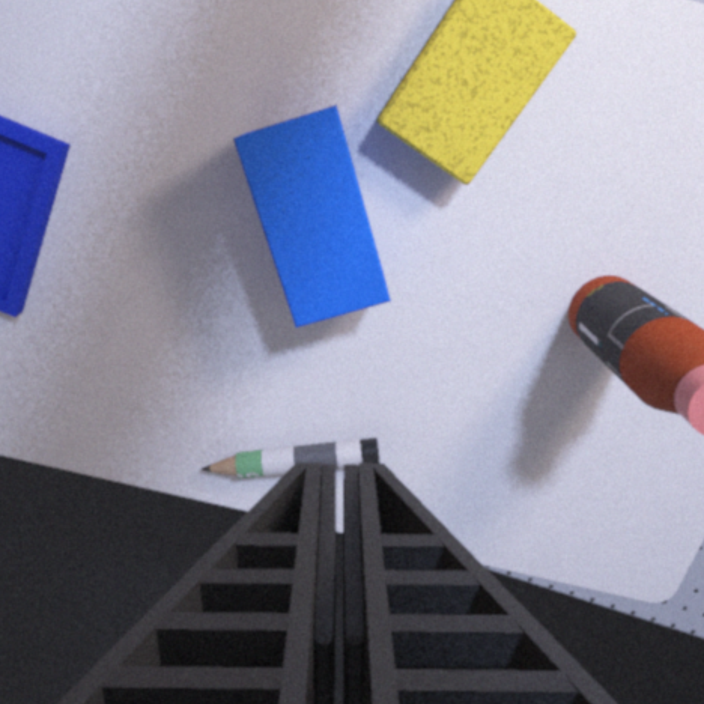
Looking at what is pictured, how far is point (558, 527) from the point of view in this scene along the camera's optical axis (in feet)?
1.595

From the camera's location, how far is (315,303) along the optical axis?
368 mm

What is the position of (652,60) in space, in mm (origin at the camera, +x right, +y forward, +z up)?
(166, 377, 162)

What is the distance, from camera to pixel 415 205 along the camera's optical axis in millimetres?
403

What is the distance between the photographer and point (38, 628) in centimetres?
163.1

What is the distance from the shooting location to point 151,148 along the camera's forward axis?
38.8cm

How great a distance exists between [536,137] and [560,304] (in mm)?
103

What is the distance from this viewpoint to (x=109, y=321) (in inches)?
16.74

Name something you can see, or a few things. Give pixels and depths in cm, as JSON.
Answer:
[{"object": "marker", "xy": [297, 453], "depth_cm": 44.5}, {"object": "block", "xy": [313, 215], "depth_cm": 35.1}, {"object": "bottle", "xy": [661, 355], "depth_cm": 32.4}, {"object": "sponge", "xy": [476, 72], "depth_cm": 35.0}]

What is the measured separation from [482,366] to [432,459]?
0.074 meters

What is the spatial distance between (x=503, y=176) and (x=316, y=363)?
0.162 metres

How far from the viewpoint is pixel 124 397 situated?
444 mm

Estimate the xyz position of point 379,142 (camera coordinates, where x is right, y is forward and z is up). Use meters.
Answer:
(0.016, 0.390, 0.121)

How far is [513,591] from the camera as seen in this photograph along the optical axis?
161.6 centimetres
